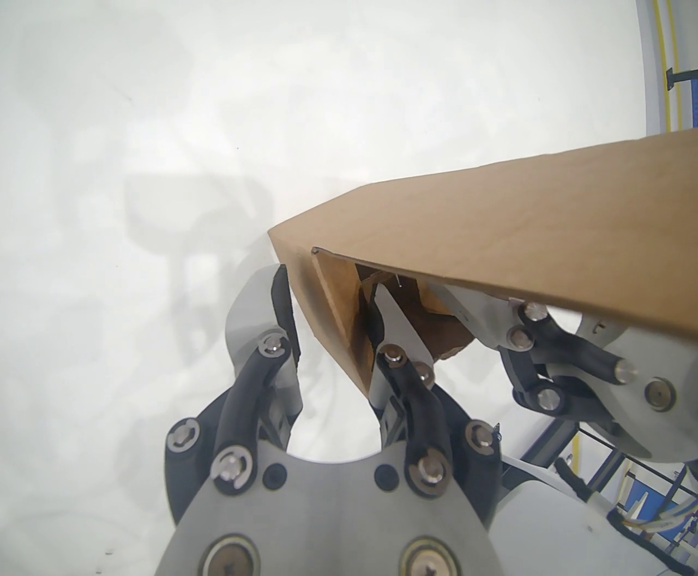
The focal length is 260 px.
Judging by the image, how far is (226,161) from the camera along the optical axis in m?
0.134

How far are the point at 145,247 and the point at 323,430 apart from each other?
182mm

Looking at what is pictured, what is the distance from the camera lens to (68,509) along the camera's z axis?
14.2 cm

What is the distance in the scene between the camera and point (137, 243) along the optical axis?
0.127m

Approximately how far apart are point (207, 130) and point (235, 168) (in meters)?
0.021

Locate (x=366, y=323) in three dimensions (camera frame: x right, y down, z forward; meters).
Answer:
(0.015, 0.013, 0.116)

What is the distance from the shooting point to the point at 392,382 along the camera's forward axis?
0.080 m

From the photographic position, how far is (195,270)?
0.142 meters

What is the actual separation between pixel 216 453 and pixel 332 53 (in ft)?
0.633

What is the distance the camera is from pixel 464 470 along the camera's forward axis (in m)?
0.063

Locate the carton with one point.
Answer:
[491, 229]

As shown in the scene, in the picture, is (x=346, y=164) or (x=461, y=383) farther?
(x=461, y=383)

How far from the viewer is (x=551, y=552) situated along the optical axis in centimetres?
30.3

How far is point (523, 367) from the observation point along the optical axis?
0.105 m

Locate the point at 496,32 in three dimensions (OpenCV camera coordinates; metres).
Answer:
(0.125, -0.200, 0.182)

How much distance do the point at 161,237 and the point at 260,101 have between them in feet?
0.289

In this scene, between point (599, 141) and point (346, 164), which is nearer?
point (346, 164)

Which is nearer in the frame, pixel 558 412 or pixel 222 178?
pixel 558 412
